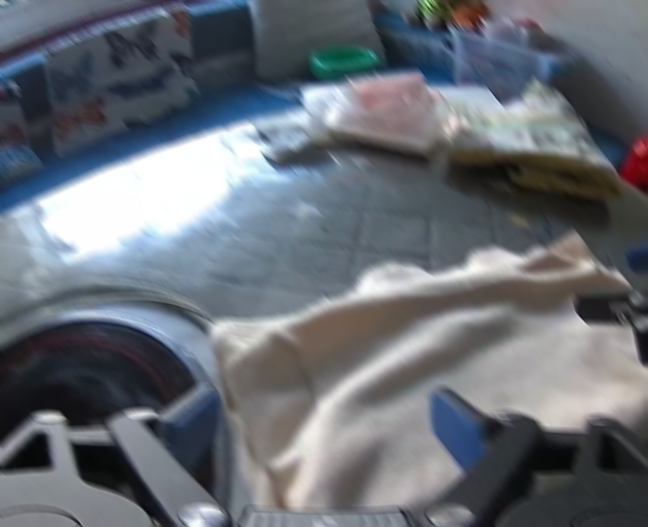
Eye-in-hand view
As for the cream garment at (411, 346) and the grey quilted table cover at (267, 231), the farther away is the grey quilted table cover.
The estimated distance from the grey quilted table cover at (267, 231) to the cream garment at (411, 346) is 0.17 m.
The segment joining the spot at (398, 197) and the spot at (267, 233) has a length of 0.12 m.
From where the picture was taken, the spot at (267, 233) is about 0.34 m away.
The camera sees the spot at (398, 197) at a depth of 0.37 m.
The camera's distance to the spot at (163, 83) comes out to 1.46 m.
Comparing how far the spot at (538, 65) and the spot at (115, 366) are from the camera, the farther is the spot at (538, 65).
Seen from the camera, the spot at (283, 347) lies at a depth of 0.21 m.
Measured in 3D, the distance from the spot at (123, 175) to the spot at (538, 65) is 1.34 m.
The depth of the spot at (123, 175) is 0.43 m.
